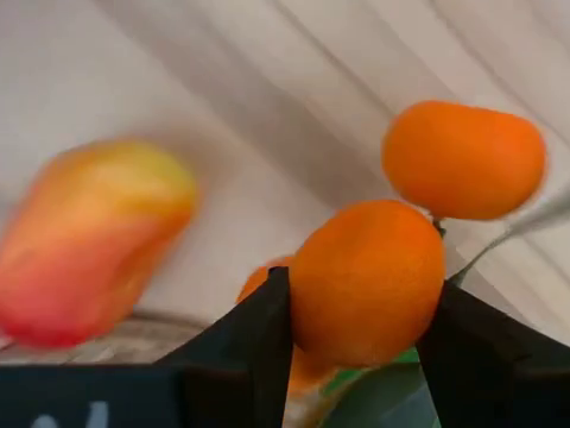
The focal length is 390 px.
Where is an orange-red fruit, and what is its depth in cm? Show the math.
Position in the image: (463, 155)
Opposite edges: (383, 149), (543, 177)
Apparent size = sqrt((543 - 383)^2 + (177 - 149)^2) = 162 px
Actual size: about 4.9 cm
Depth = focal length * actual size / apparent size = 390 * 4.9 / 162 = 11.8 cm
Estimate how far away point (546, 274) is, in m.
0.184
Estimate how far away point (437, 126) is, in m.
0.114
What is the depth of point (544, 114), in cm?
15.6
